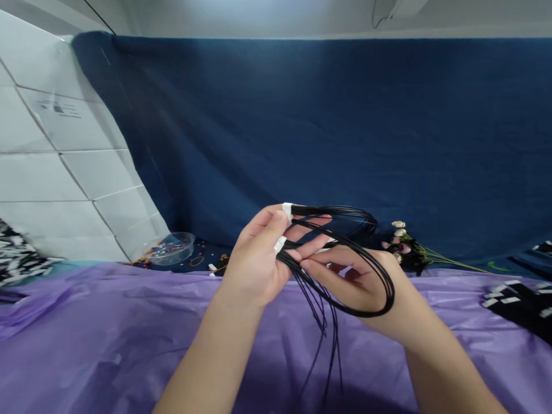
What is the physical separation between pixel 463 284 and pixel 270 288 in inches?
20.87

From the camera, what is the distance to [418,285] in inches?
16.02

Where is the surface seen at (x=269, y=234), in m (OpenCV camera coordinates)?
(-0.005, 0.034, 0.167)

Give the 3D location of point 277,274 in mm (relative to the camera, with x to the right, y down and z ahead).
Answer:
(2, 90, 183)

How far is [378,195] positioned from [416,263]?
0.268 meters

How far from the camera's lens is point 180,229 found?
61.7 centimetres

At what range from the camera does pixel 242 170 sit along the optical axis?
50.4 centimetres

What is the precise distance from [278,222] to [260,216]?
30 mm

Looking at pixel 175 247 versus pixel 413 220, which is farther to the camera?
pixel 175 247

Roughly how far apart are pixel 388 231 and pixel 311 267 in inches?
18.29

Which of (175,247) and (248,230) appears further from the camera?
(175,247)

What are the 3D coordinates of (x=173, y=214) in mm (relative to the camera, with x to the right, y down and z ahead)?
(-323, 31, 598)

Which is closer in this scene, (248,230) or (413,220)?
(248,230)

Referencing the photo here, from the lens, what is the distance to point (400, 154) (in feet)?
1.358

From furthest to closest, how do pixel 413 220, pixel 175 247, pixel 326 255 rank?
pixel 175 247, pixel 413 220, pixel 326 255

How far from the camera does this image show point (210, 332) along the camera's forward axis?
7.23 inches

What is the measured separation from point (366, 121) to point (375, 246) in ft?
1.545

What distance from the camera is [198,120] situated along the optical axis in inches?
17.09

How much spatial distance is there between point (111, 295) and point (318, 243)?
512 mm

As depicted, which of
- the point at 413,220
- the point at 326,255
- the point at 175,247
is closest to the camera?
the point at 326,255

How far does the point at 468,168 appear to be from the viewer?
43.1 centimetres

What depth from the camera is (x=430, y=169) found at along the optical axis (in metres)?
0.433

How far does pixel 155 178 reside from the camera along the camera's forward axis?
54.1 cm
